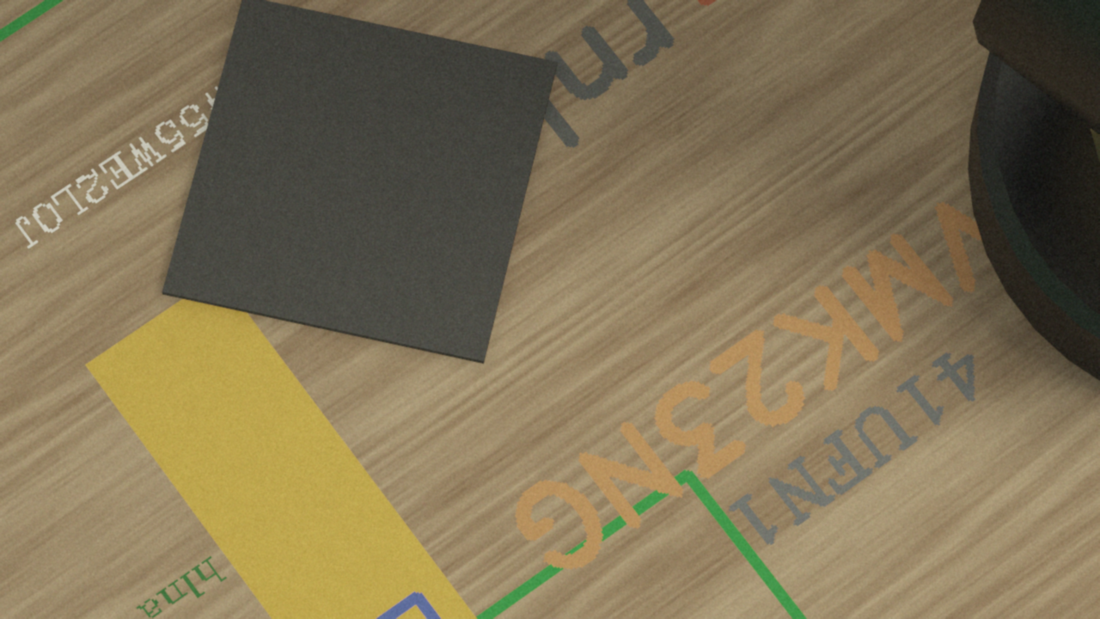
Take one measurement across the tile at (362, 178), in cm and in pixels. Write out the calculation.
True size ≈ 8.6 cm
Edge pixels: (202, 144), (520, 212)
Size in the image = sqrt((520 - 202)^2 + (212 - 144)^2) = 325 px
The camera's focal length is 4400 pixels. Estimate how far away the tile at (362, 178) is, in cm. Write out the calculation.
Depth = focal length * true size / size in the image = 4400 * 8.6 / 325 = 116.4 cm
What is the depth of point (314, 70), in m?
1.166
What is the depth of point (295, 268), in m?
1.148
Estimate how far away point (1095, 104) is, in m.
1.041
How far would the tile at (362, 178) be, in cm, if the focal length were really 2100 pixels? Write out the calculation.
Depth = focal length * true size / size in the image = 2100 * 8.6 / 325 = 55.6 cm
